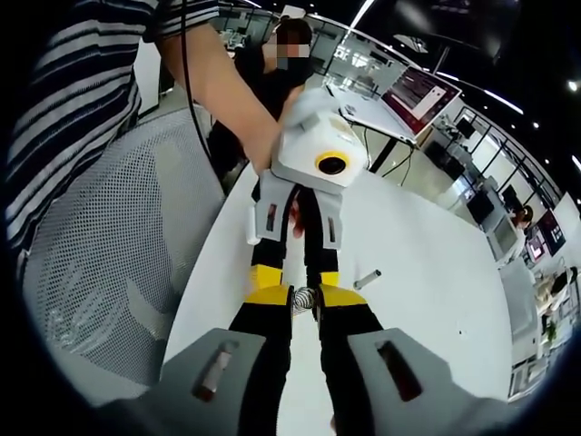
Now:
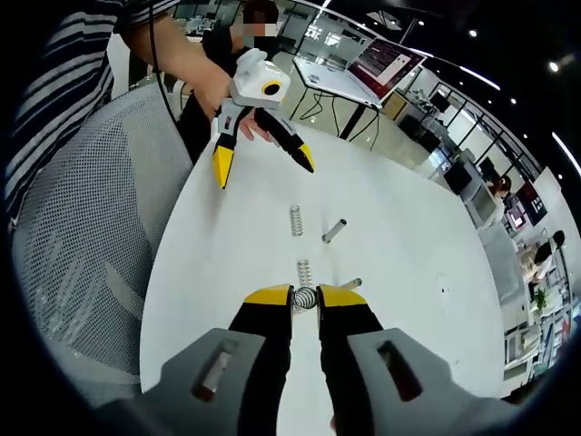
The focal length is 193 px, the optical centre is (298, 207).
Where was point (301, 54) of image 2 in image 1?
[330, 74]
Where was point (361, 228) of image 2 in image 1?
[393, 274]
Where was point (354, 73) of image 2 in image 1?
[388, 102]
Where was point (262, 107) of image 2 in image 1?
moved
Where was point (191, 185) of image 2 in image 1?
[223, 221]
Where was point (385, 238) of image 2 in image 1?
[412, 282]
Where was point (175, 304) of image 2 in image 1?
hidden
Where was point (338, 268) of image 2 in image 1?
hidden
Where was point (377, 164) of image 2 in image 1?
[408, 202]
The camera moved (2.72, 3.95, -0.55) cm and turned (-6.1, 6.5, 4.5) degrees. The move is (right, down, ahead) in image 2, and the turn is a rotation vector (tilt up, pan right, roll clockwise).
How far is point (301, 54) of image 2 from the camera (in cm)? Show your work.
Match in image 1: (330, 74)
Lens distortion: too large to triangulate
Depth ≈ 389.1 cm
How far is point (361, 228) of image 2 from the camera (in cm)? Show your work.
Match in image 1: (393, 274)
Lens distortion: too large to triangulate
Depth ≈ 38.8 cm
